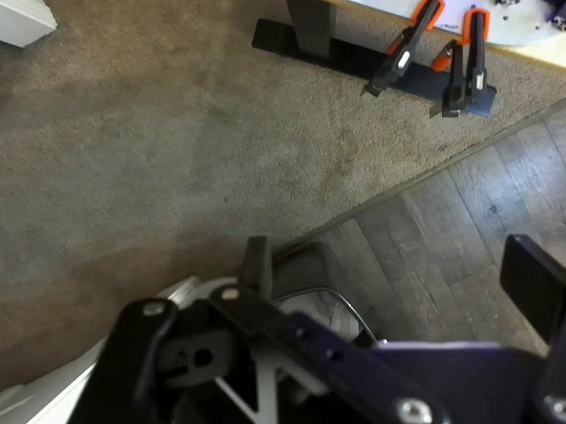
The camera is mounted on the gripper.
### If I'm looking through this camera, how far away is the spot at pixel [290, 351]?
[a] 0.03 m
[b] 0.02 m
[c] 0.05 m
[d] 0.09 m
d

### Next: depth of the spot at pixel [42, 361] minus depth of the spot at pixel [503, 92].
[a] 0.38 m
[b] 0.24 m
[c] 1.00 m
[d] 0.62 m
b

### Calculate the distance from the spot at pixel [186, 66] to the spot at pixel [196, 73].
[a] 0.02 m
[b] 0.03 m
b

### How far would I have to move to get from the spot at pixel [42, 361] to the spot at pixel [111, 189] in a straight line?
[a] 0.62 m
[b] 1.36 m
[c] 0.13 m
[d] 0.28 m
a

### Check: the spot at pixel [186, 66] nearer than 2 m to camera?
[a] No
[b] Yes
b

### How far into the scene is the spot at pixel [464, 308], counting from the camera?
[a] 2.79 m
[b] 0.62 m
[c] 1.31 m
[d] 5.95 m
c

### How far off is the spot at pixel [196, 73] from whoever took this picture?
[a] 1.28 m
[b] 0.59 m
a

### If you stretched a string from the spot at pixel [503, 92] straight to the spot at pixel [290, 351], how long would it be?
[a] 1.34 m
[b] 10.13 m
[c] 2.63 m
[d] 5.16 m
a

